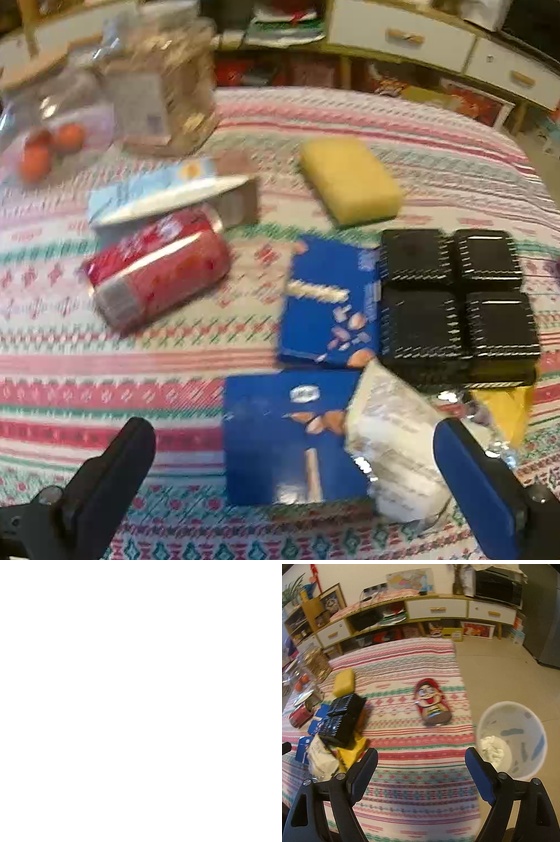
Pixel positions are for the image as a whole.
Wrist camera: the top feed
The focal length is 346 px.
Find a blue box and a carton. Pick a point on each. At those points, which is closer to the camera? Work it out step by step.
Blue box: pixel (286, 439), depth ~ 16.6 cm
Carton: pixel (174, 192), depth ~ 19.8 cm
Depths: 16.6 < 19.8
Answer: blue box
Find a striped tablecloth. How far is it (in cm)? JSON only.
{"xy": [28, 394], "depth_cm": 17.7}
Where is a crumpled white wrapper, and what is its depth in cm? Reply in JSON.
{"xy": [392, 450], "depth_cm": 16.0}
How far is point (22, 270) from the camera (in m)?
0.219
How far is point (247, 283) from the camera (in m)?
0.229
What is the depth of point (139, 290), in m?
0.177
